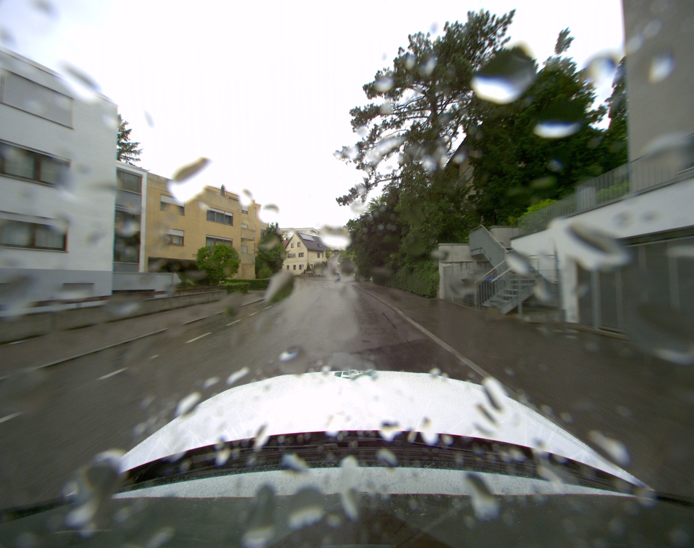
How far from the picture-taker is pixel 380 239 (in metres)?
26.1

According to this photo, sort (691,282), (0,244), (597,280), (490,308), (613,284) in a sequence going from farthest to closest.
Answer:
(0,244)
(490,308)
(597,280)
(613,284)
(691,282)

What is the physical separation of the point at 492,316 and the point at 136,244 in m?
24.6

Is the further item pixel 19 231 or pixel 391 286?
pixel 391 286

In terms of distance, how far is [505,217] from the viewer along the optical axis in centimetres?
1475

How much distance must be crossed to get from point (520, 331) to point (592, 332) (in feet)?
6.10

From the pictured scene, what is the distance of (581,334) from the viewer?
773 centimetres

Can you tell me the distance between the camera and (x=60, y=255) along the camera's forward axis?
11.3 metres

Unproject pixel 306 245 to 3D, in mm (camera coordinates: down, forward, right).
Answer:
(-7028, 67628, -11714)

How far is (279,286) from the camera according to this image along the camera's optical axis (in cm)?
3090

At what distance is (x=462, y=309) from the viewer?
31.7 feet

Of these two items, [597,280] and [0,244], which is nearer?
[597,280]

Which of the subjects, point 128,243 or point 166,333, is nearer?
point 166,333

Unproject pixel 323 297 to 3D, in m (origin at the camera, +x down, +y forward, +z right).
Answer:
(1.63, 17.21, -1.87)

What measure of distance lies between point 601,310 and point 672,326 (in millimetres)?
1680

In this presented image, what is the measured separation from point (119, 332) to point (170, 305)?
3878 millimetres

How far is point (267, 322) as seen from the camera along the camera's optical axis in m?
8.42

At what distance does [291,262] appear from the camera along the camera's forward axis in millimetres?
70735

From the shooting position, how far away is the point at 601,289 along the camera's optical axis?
7.10 meters

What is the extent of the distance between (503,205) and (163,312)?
682 inches

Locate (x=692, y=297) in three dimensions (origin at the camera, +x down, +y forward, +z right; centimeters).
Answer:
(49, 509, 668)

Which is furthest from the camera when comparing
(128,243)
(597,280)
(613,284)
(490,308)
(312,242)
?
(312,242)

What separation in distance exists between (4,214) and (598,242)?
67.1 ft
